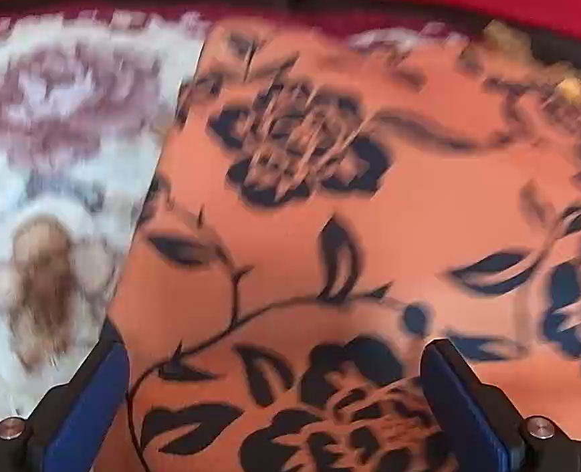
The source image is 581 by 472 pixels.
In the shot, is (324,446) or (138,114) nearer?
(324,446)

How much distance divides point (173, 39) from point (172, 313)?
234mm

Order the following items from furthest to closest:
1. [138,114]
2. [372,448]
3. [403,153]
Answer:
[138,114]
[403,153]
[372,448]

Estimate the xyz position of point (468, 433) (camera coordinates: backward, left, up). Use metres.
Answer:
(-0.081, -0.041, -0.045)

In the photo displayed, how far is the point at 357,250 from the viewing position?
0.453 ft

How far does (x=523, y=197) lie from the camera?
0.468ft

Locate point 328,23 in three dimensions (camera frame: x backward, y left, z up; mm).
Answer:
(-322, -35, 184)

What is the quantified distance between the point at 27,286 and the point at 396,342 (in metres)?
0.150

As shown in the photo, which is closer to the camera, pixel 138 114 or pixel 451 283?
pixel 451 283

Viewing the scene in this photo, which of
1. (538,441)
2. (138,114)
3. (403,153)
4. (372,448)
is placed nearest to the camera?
(538,441)

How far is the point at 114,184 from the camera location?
0.632 feet

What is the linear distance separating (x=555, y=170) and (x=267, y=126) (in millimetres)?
131

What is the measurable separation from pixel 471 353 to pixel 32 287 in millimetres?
172

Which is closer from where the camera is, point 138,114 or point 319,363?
point 319,363

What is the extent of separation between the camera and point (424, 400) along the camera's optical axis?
111mm

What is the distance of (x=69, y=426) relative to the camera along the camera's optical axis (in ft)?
0.232

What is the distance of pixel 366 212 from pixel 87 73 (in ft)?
0.697

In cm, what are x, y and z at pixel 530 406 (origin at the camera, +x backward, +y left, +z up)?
(-10.2, -7.3, -5.2)

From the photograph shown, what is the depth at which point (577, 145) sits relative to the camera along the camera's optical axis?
0.172 m

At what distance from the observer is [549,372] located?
0.108 meters

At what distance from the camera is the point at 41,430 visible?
6.6cm

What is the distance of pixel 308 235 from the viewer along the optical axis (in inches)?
5.62

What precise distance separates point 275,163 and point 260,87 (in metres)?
0.051
